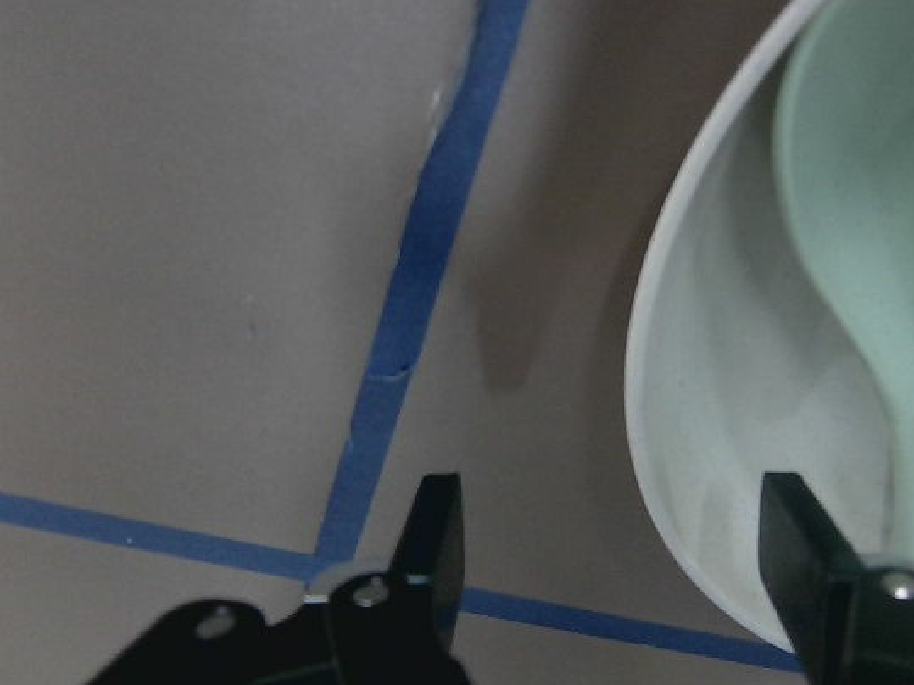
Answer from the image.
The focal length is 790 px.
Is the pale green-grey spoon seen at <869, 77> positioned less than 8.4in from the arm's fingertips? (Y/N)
Y
